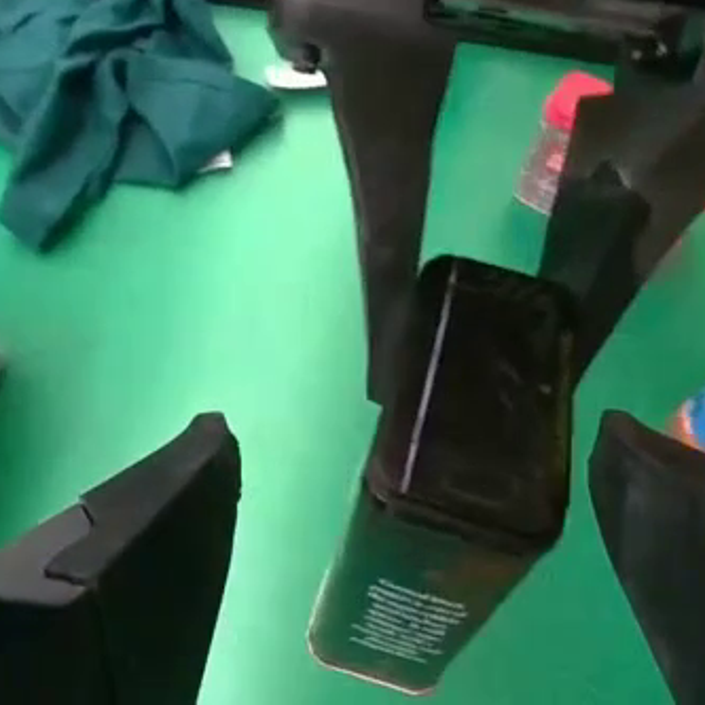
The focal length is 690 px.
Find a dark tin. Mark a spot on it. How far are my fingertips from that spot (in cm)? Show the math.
Where the fingertips would meet: pixel (413, 450), depth ≈ 11.0 cm
Dark tin: pixel (462, 502), depth ≈ 10.0 cm
Ahead = object depth - fingertip depth = 10.0 - 11.0 = -1.0 cm
Right of the fingertips ≈ 0.6 cm
Down from the fingertips ≈ 0.6 cm
Total distance = sqrt(ahead^2 + right^2 + down^2) = sqrt((-1.0)^2 + 0.6^2 + 0.6^2) = 1.3 cm
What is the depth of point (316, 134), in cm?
50.2
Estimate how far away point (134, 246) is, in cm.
44.7
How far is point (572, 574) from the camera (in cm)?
36.4
